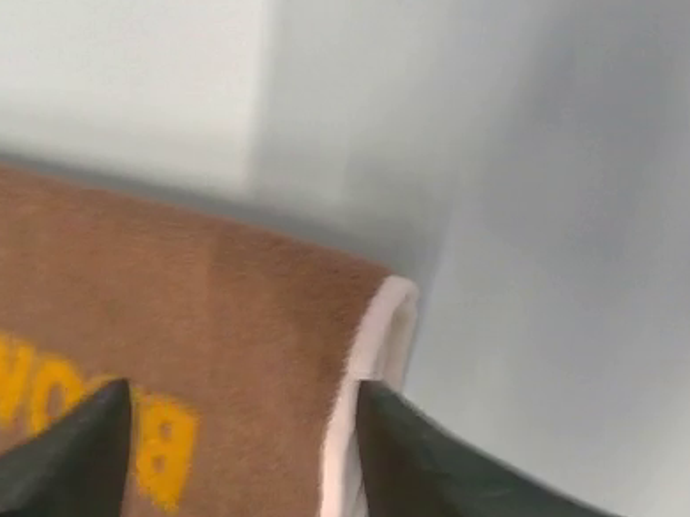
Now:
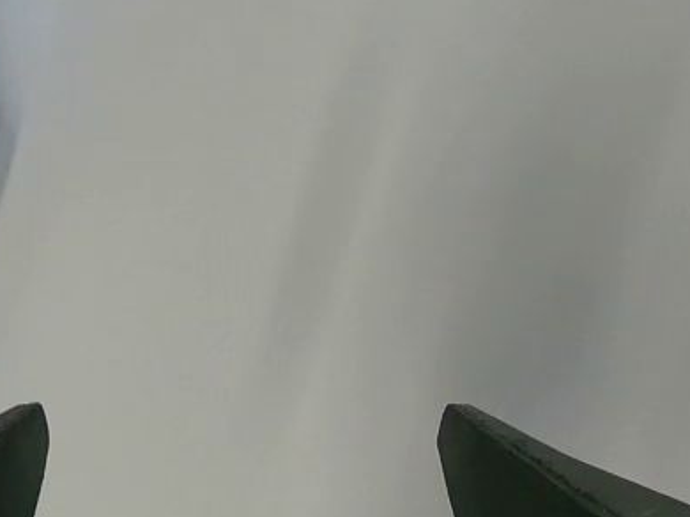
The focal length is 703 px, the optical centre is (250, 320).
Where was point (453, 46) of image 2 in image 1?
out of view
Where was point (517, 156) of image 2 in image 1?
out of view
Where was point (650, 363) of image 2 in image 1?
[649, 318]
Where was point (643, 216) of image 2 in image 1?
[629, 59]
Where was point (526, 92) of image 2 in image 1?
out of view
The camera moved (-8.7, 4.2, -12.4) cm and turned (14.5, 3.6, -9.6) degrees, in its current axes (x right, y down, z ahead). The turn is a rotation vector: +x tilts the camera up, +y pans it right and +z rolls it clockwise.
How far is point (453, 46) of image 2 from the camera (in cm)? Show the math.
Match in image 1: out of view, so can't triangulate
Depth ≈ 35.5 cm
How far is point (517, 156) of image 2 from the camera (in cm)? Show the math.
Match in image 1: out of view, so can't triangulate
Depth ≈ 33.5 cm
